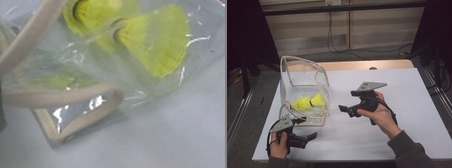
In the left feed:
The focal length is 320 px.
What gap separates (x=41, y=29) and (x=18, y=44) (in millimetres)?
12

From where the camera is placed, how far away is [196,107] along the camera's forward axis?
268mm

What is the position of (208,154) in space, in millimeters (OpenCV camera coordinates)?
(71, 52, 241)

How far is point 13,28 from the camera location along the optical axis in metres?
0.391

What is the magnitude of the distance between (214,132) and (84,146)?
0.338 feet

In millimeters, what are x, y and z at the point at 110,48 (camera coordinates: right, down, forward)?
(-1, -37, 324)

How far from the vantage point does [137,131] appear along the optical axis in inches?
10.39

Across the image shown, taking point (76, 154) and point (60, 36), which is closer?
point (76, 154)

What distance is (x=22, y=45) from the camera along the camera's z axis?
142 millimetres

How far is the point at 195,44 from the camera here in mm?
315

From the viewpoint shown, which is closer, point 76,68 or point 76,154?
point 76,154

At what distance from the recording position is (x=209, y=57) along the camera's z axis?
0.301 metres

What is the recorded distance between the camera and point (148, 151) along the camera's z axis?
0.251 metres

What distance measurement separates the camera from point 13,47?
0.142 m

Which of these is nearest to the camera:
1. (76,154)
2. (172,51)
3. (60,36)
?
(76,154)

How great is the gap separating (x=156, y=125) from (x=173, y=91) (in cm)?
3.7

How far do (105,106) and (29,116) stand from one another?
74mm

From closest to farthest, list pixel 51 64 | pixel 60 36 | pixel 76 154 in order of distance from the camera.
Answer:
pixel 76 154, pixel 51 64, pixel 60 36

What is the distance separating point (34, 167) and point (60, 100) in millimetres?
95

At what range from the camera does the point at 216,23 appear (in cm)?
32.9

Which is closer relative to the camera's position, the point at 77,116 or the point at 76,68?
the point at 77,116

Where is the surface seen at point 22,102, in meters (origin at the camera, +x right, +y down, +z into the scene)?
(-0.047, 0.009, 0.166)
